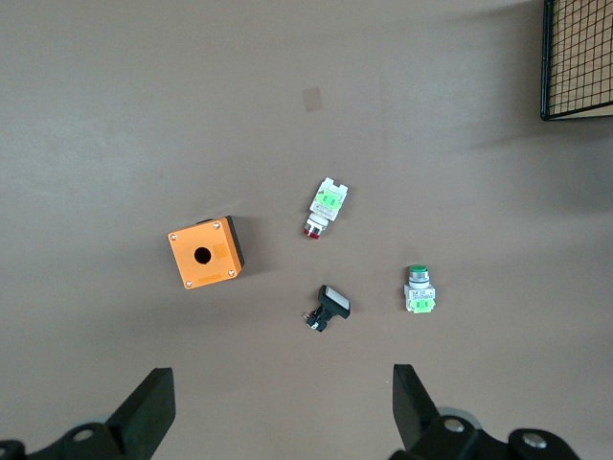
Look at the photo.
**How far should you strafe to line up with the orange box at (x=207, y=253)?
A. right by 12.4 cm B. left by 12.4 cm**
B

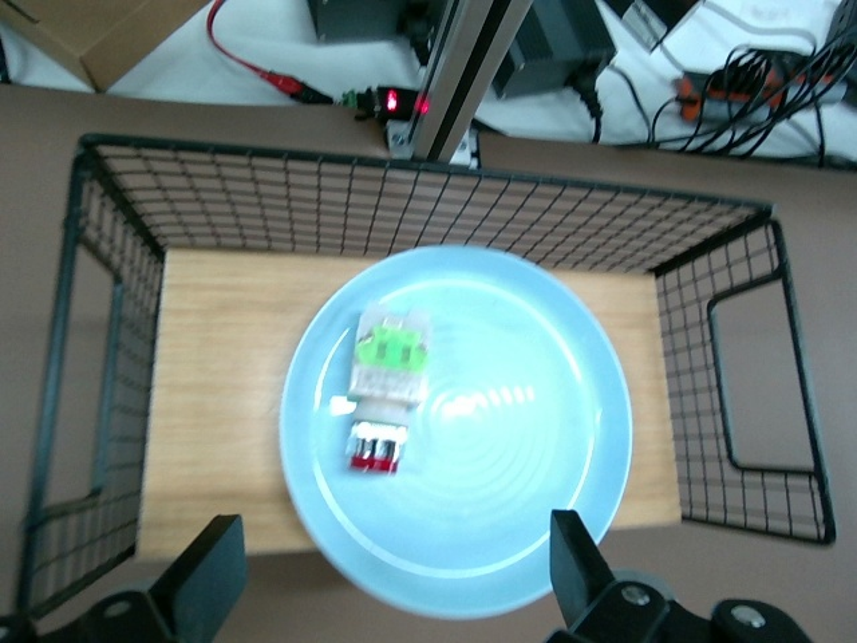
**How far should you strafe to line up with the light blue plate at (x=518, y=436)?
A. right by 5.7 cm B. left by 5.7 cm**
A

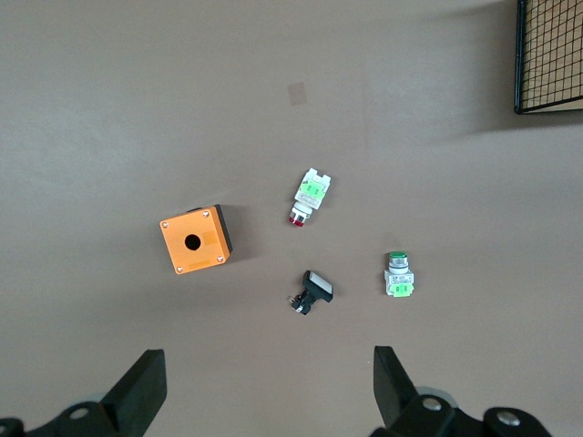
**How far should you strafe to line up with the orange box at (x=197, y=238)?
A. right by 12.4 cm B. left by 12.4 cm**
B

